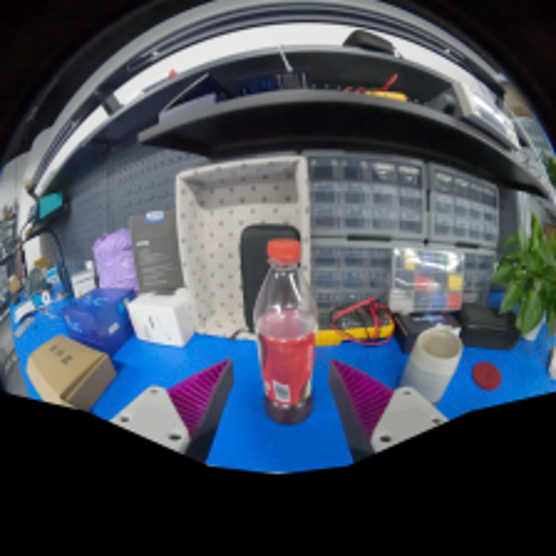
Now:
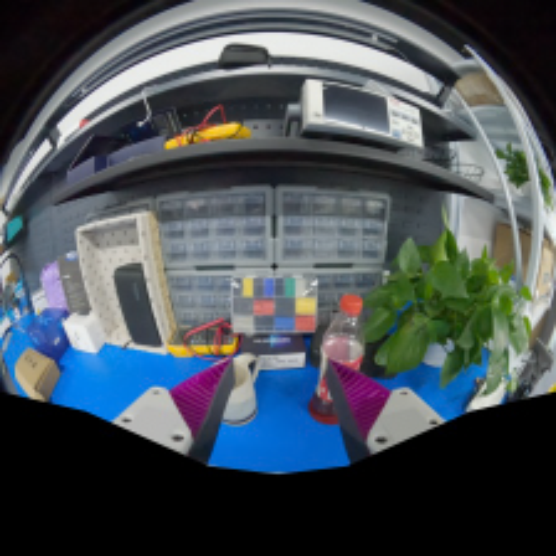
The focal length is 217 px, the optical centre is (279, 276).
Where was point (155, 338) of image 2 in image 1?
hidden
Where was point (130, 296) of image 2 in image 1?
[267, 264]
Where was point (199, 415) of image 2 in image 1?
on the gripper
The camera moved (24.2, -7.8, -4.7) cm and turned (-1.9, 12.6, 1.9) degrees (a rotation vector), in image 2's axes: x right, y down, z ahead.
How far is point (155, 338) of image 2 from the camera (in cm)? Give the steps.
In image 1: hidden, so can't triangulate
Depth ~ 46.6 cm
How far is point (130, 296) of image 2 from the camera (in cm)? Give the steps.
In image 1: (267, 264)
Lens distortion: too large to triangulate
Depth ~ 41.6 cm
